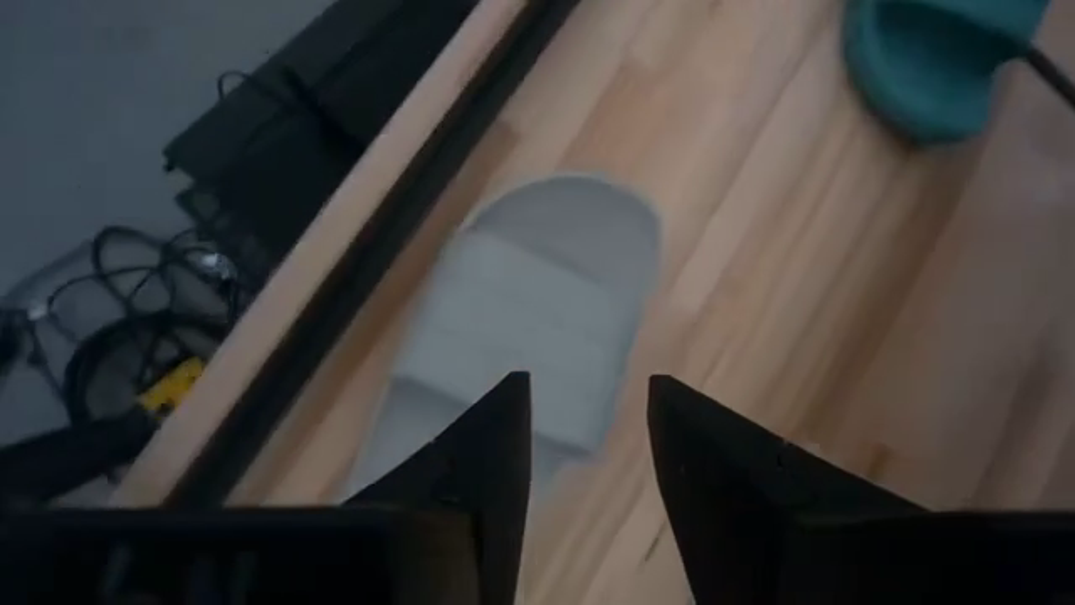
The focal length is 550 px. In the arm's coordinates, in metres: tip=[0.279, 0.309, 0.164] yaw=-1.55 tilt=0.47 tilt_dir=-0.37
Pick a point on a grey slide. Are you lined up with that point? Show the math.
Grey slide: at (529, 311)
Where the gripper would land: (498, 373)
Gap right in the picture ~ 0.008 m
Gap up in the picture ~ 0.027 m
Picture right, in the arm's axes = (cos(yaw), sin(yaw)) = (cos(-1.55), sin(-1.55)) = (0.021, -1.000)
Picture up, in the arm's axes = (-sin(yaw), cos(yaw)) = (1.000, 0.021)
Move = gap right * picture right + gap up * picture up = 0.008 * (0.021, -1.000) + 0.027 * (1.000, 0.021) = (0.027, -0.007) m
Target = tip + move = (0.279, 0.309) + (0.027, -0.007) = (0.306, 0.302) m
Length of the move = sqrt(0.027**2 + (-0.007)**2) = 0.028 m
Lined up (within 0.02 m)? 0.028 >= 0.02, so no
